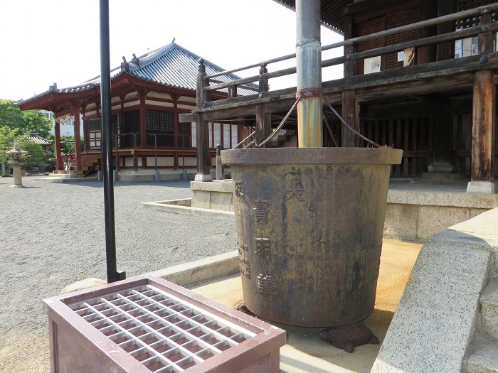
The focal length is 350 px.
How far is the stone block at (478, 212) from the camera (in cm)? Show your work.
Opposite edges: (467, 219), (488, 210)
True size ≈ 30.2 cm
Size in pixels = sqrt((488 - 467)^2 + (219 - 210)^2) = 23 px
Distance from the camera = focal length * true size / size in pixels = 350 * 30.2 / 23 = 459.6 cm
